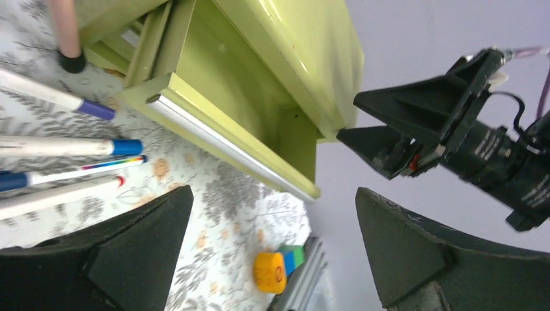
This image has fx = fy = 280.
Input: camera to the markers at [65, 148] distance pls
Output: ~21.5 centimetres
Input: how far away is the spot at [527, 15] from the camera in this shot
Output: ~42.8 centimetres
Input: Any idea how far the markers at [65, 148] is from the spot at [170, 264]?
Output: ~16.2 centimetres
Input: From this vantage point, how far off is the spot at [399, 188]?
Output: ~58.6 centimetres
Input: The spot at [71, 122] closer than 58 centimetres to the lens? Yes or no?
Output: yes
Input: quick q: the spot at [253, 273] under 23 centimetres from the cam? Yes or no?
Output: no
Input: Depth reading at the spot at [272, 219]?
Output: ~50.8 centimetres
Input: I need to know which is nearer the camera, the spot at [480, 65] or the spot at [170, 264].
Output: the spot at [170, 264]
